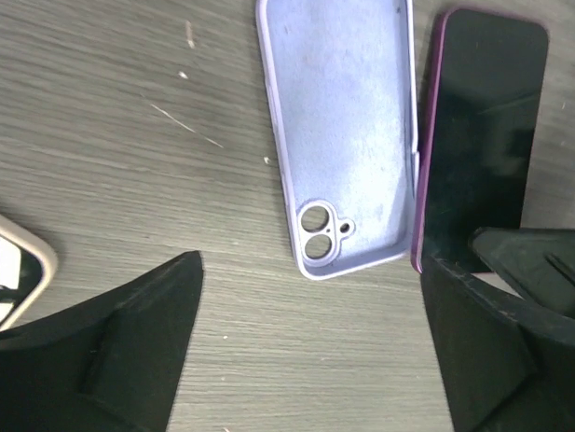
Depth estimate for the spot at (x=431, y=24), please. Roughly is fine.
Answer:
Roughly 204 mm.
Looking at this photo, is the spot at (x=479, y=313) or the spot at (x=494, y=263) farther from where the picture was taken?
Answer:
The spot at (x=494, y=263).
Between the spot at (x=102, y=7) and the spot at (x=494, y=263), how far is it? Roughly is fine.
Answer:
Roughly 219 mm.
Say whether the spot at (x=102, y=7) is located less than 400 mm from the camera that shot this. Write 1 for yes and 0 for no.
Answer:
1
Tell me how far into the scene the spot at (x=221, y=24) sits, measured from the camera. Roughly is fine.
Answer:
Roughly 184 mm.
